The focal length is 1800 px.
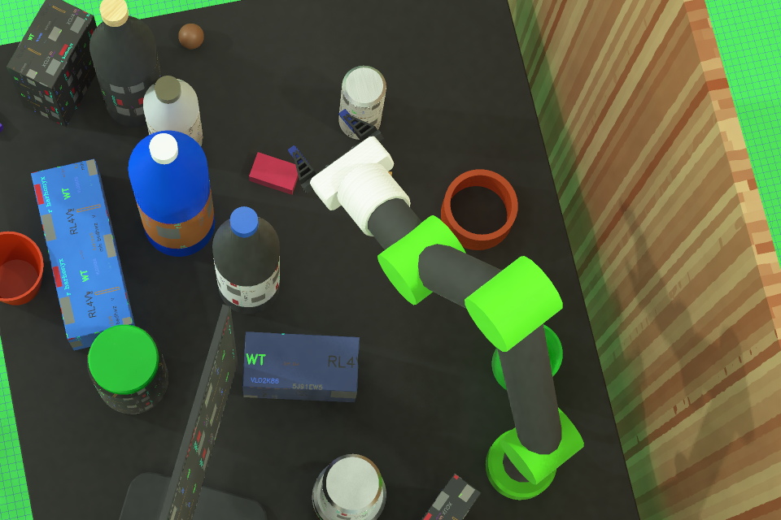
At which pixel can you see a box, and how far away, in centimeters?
(82, 251), 214.0 centimeters

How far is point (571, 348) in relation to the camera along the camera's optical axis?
2216mm

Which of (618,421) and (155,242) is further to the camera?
(618,421)

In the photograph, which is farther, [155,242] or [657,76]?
[155,242]

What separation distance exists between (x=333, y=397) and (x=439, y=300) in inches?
7.28

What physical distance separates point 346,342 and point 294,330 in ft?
0.34

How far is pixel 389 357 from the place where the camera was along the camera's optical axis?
2200 mm

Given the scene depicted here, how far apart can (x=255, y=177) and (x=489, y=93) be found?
0.32 meters

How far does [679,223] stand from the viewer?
186.7 centimetres

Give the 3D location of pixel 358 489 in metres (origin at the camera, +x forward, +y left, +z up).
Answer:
(1.967, 0.035, -0.252)

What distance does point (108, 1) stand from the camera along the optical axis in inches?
77.61

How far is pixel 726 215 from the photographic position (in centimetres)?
170.0

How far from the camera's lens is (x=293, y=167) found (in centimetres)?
223.0

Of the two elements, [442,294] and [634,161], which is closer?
[442,294]

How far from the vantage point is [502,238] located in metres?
2.23

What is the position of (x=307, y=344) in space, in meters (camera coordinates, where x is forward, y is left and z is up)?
(2.121, 0.098, -0.100)

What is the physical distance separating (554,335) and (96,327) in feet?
1.78

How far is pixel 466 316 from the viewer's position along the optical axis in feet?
7.28
